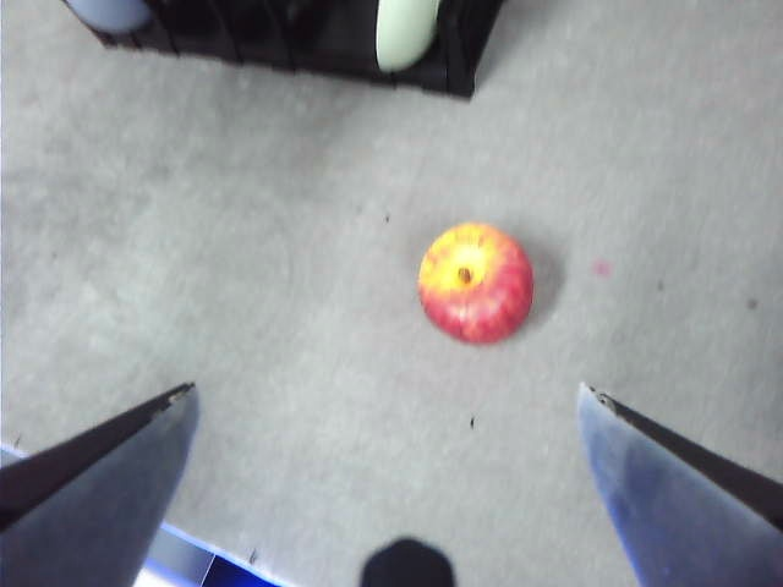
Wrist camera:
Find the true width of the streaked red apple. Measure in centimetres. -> 7.2
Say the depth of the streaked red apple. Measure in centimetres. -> 32.6
